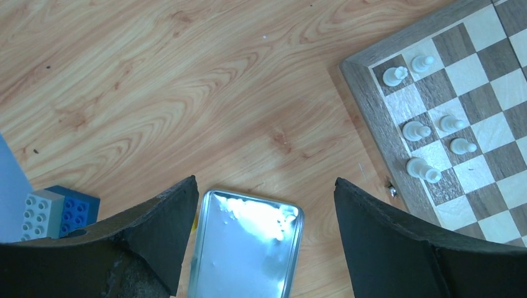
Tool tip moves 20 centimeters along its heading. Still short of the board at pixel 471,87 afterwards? No.
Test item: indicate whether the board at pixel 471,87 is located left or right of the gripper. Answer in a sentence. From the hand's current position, the board at pixel 471,87 is to the right.
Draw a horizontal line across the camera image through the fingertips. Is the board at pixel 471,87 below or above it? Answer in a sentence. The board at pixel 471,87 appears above the fingertips in the camera image.
